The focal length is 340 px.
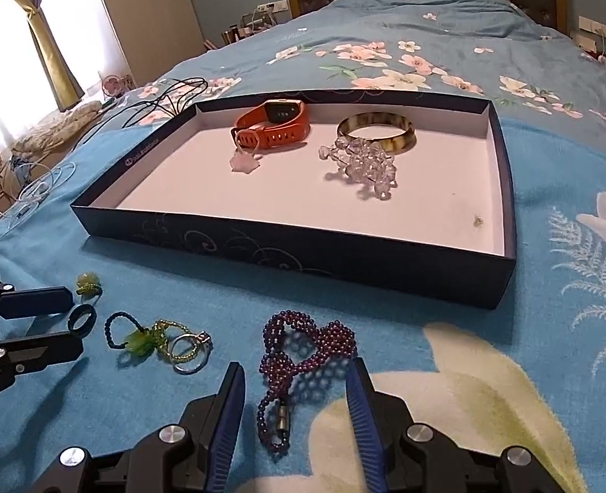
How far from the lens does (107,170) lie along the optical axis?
10.22 inches

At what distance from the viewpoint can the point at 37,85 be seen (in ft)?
5.60

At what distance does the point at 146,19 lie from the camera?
196.3 centimetres

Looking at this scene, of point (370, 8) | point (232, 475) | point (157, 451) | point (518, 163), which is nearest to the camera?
point (157, 451)

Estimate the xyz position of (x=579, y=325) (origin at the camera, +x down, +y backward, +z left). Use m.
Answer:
(0.032, -0.116, -0.130)

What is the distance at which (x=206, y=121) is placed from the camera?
1.145 feet

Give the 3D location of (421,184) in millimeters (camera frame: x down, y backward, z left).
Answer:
(-41, -206, -76)

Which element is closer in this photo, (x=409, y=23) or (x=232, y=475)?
(x=232, y=475)

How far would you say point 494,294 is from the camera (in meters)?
0.13

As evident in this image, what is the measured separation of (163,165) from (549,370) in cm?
33.7

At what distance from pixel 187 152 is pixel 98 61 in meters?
2.67

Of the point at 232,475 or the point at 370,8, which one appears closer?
the point at 232,475

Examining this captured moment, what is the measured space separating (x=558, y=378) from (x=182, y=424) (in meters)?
0.14

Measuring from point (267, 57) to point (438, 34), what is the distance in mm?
585

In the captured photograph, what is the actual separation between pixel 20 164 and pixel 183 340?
87.32 inches

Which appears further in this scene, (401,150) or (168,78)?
(168,78)

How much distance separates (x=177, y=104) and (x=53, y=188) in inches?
22.65

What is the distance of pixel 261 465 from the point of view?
4.14 inches

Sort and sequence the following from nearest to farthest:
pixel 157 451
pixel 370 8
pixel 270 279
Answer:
pixel 157 451 → pixel 270 279 → pixel 370 8

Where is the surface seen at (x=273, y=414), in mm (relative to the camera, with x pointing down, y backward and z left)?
(64, -120, 11)

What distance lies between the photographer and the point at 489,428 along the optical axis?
97 mm

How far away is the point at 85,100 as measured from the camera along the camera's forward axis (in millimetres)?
1994

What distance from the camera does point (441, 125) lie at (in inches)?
10.02
